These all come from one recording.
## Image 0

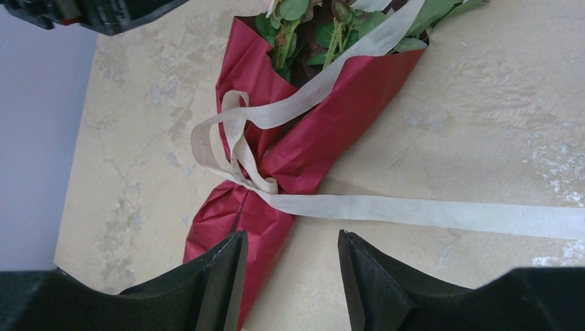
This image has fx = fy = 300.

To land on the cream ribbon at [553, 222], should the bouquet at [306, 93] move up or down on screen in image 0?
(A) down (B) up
(A) down
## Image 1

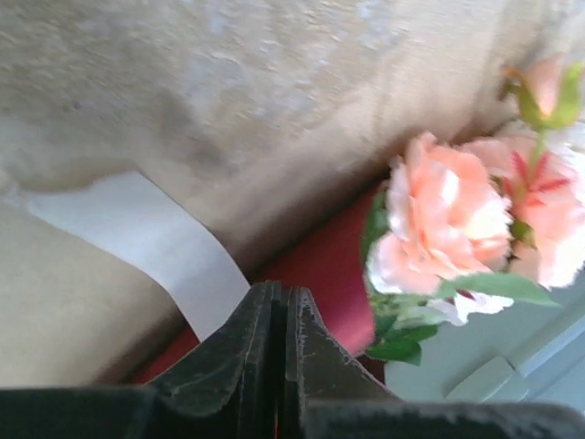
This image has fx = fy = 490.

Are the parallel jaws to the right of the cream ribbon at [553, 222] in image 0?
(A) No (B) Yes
(A) No
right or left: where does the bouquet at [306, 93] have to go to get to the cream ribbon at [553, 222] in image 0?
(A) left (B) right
(B) right
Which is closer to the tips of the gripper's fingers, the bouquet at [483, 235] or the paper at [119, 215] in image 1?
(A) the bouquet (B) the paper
(B) the paper
